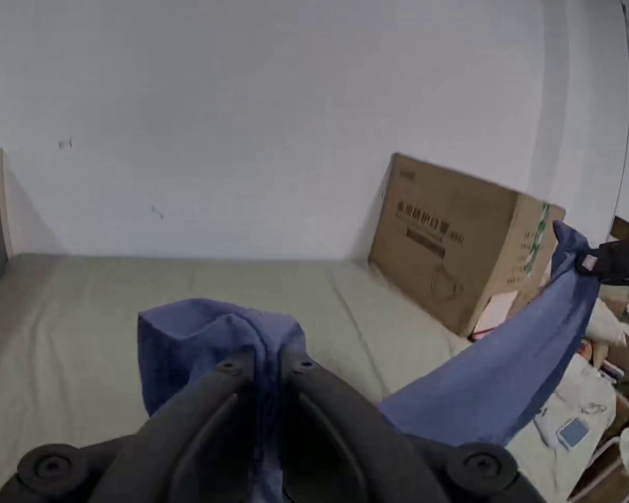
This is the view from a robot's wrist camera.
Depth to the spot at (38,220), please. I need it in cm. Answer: 70.1cm
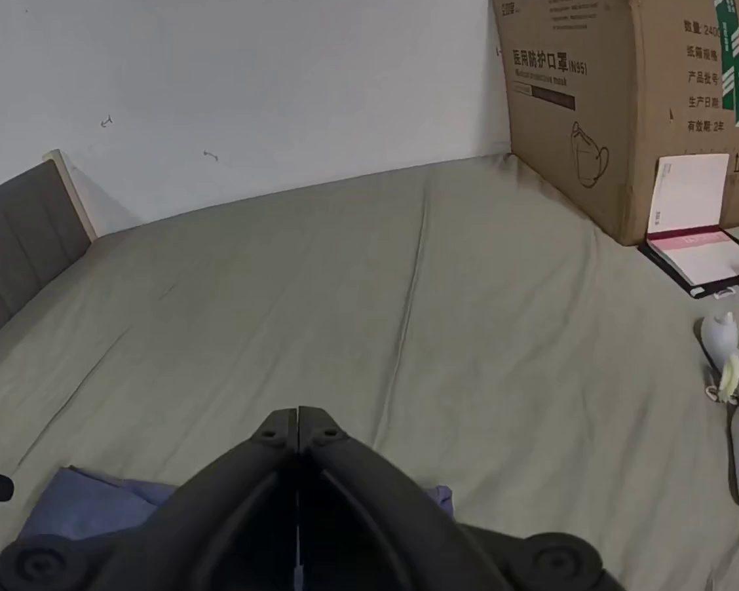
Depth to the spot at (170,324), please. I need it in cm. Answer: 58.3cm
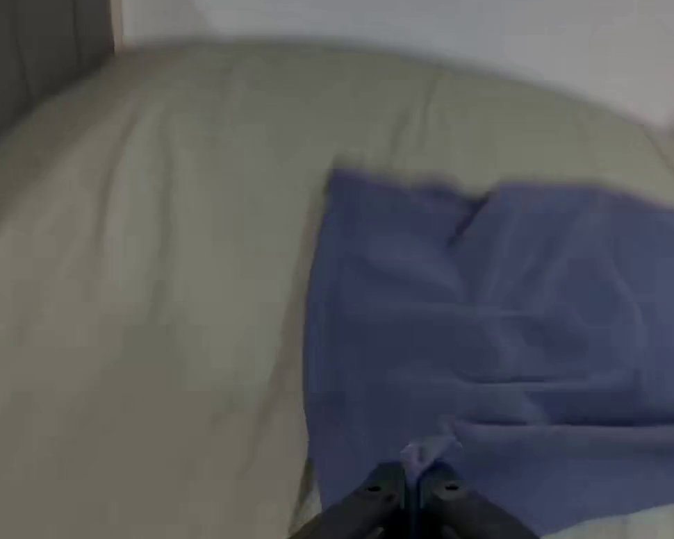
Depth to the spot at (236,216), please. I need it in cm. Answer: 31.5cm
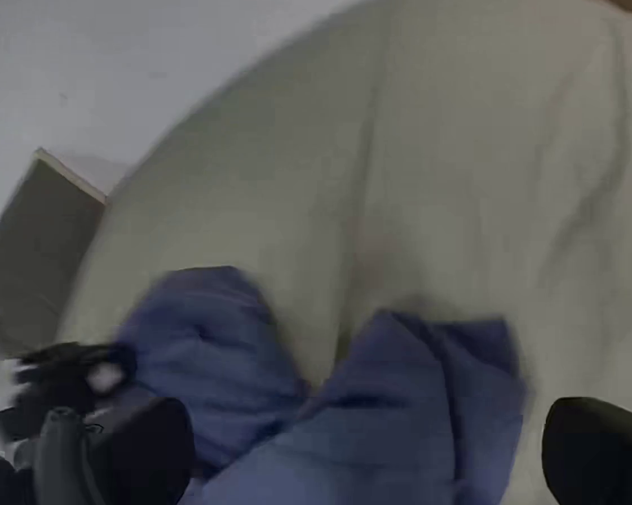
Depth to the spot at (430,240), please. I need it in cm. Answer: 19.0cm
